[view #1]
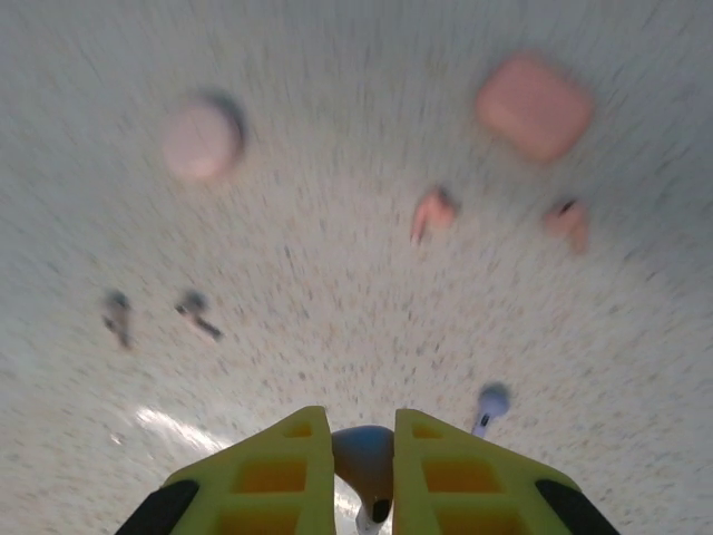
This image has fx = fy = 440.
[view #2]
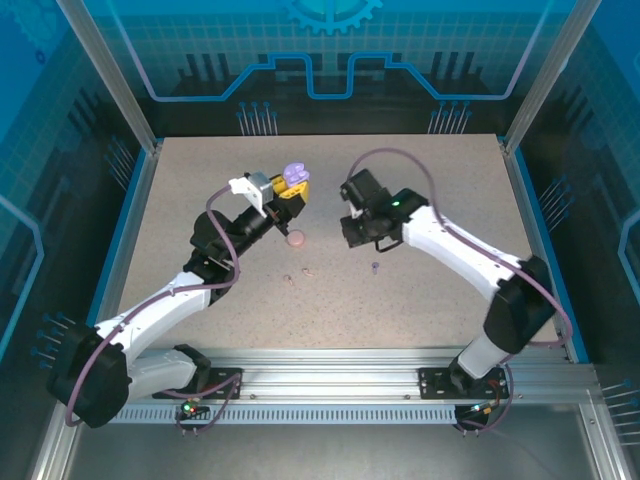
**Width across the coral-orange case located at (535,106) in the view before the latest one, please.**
The width across the coral-orange case located at (535,106) in the view before the latest one works out to 58 millimeters.

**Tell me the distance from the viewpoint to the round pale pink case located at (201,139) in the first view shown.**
Measured from the camera, the round pale pink case located at (201,139) in the first view shown is 252 millimeters away.

